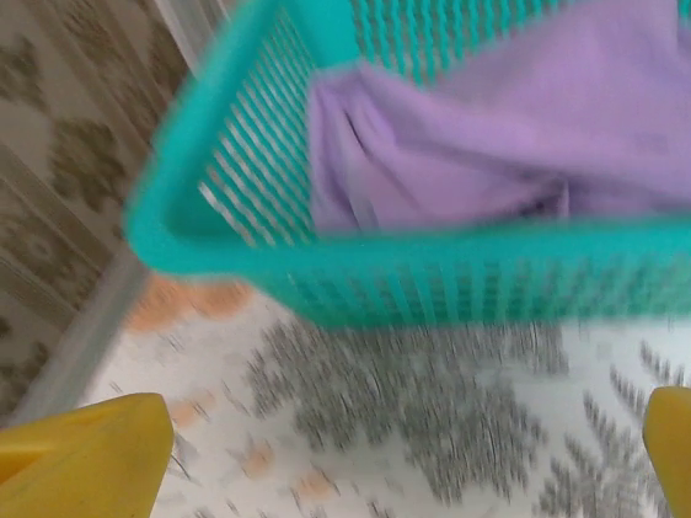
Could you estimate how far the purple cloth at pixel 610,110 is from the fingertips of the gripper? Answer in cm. 21.1 cm
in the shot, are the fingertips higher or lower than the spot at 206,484 higher
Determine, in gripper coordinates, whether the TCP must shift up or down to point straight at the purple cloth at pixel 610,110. up
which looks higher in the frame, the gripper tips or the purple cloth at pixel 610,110 the purple cloth at pixel 610,110
